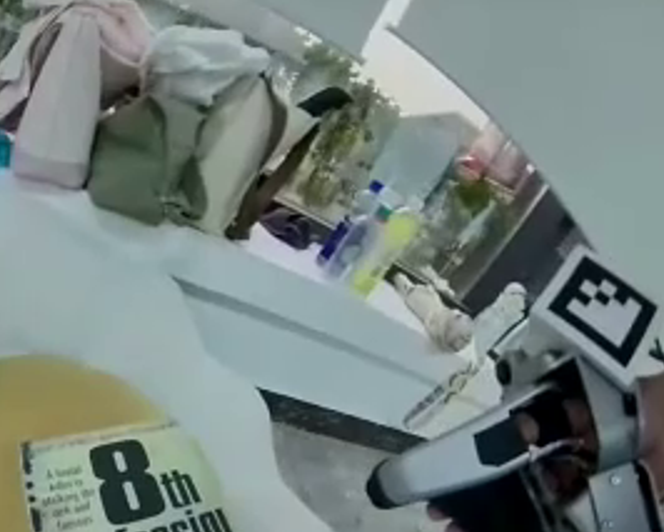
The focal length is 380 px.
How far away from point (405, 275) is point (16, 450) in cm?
109.8

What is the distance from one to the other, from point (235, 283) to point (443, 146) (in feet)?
2.842

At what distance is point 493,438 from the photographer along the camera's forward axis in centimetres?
18.0

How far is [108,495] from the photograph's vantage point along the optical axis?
23.5 cm

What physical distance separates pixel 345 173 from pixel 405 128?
0.721 ft

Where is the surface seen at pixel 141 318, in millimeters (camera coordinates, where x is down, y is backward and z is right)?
(64, -490, -264)

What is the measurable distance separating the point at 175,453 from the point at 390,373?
71.8cm

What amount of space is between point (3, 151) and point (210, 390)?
0.494 metres

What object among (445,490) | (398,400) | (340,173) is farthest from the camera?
(340,173)

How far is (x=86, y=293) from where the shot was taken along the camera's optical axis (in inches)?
17.38

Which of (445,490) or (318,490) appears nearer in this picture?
(445,490)

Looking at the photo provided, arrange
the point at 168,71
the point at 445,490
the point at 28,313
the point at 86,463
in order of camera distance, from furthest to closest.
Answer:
the point at 168,71 → the point at 28,313 → the point at 86,463 → the point at 445,490

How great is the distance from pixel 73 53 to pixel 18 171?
184 millimetres

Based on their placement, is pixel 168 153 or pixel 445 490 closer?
pixel 445 490

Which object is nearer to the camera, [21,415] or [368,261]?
[21,415]

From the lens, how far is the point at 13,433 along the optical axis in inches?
10.17

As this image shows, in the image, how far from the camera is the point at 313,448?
93.9cm

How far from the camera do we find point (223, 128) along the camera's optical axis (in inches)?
22.88

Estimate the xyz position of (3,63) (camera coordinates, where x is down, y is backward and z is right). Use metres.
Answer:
(-0.371, -0.453, -0.455)

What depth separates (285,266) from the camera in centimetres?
71.7

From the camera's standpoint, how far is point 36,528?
17.7 cm

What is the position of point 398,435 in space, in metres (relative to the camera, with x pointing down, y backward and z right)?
(0.492, -1.126, 0.226)

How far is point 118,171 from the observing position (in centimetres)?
50.8
